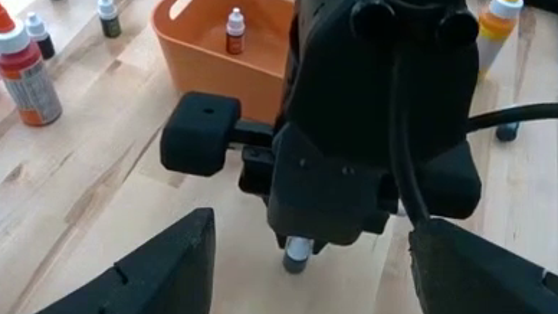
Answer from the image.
<question>In the tool frame, what's the up-or-down component of the offset to the yellow bottle near [499, 13] from the tool axis?</question>
<answer>Up 0.026m</answer>
<question>What forward distance along the gripper's pointing direction separates the fingertips from the red cap?</question>
<answer>About 0.254m</answer>
<question>How far should the end effector advance along its axis to be level with the yellow bottle near [499, 13]?</question>
<answer>About 0.363m</answer>
